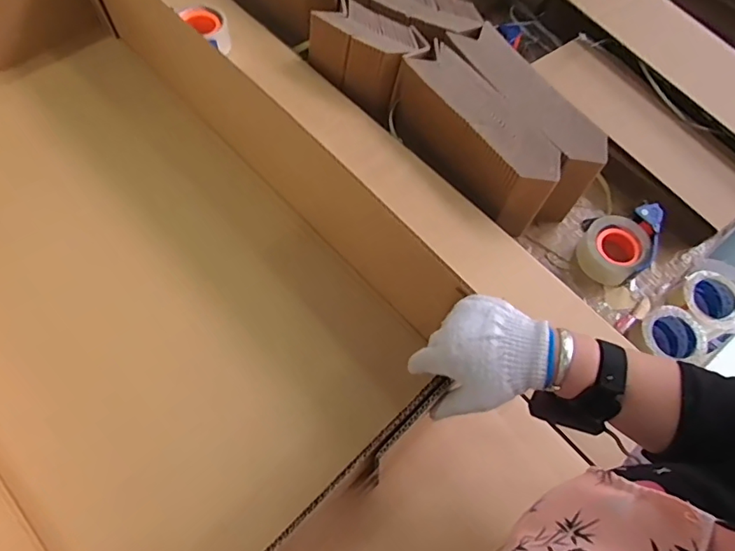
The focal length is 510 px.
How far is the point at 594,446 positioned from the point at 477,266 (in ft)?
1.029

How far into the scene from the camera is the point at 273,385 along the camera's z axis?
2.175 ft

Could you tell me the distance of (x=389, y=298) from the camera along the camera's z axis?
2.306 ft

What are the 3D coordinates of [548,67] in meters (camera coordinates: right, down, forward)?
(0.397, -0.455, 1.086)

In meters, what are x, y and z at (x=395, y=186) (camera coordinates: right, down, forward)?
(0.047, -0.147, 0.828)

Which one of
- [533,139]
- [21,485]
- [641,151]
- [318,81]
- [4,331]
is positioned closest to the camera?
[21,485]

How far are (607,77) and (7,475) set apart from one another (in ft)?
3.897

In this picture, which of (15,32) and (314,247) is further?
(15,32)

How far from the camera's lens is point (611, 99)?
103.2 centimetres

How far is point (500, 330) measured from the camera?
0.459m

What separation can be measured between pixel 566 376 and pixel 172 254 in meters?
0.547

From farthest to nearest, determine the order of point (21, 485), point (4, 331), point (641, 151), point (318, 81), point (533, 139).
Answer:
point (641, 151) > point (318, 81) > point (533, 139) > point (4, 331) > point (21, 485)

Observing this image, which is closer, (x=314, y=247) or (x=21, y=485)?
(x=21, y=485)

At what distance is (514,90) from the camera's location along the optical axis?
0.812 meters

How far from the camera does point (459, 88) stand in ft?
2.670

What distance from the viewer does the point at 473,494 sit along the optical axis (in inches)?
23.18

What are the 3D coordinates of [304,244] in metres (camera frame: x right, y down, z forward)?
(-0.090, -0.046, 0.742)

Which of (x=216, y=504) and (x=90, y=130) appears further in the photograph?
(x=90, y=130)

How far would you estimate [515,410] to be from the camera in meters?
0.663

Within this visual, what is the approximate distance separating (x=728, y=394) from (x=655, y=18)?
3.680 ft

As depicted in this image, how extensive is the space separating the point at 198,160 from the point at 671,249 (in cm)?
84.2

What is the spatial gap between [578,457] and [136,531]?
532 millimetres

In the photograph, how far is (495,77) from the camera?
827mm
